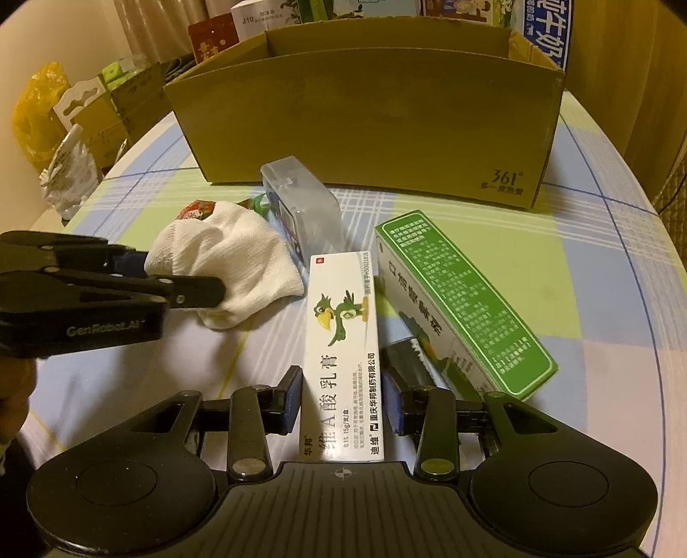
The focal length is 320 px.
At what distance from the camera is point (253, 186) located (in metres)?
0.312

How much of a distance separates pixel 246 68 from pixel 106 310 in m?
0.210

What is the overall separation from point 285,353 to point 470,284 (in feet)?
0.389

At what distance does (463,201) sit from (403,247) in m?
0.135

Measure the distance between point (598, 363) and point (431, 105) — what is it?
0.212 meters

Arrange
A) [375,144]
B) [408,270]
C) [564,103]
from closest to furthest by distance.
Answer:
1. [408,270]
2. [375,144]
3. [564,103]

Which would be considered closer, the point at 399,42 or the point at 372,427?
the point at 372,427

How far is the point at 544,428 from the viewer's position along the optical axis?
0.218 feet

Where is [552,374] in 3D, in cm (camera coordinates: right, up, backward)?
(8.9, -3.3, -11.3)

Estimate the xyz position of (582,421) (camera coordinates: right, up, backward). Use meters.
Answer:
(0.143, -0.074, -0.142)

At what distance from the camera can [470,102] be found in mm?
182

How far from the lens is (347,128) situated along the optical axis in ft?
0.756

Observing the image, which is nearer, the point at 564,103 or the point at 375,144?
the point at 375,144

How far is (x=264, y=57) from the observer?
1.129 ft

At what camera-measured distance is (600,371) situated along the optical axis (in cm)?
15.7

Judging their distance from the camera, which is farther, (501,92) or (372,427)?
(501,92)

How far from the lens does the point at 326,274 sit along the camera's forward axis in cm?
17.5

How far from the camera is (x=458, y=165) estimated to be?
0.231 meters

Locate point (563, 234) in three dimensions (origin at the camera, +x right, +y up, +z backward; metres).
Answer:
(0.190, 0.054, -0.226)

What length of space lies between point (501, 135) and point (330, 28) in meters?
0.292

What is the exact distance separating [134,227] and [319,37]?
13.38 inches

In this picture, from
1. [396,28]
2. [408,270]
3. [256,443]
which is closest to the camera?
[256,443]

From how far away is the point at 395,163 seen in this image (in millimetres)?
249
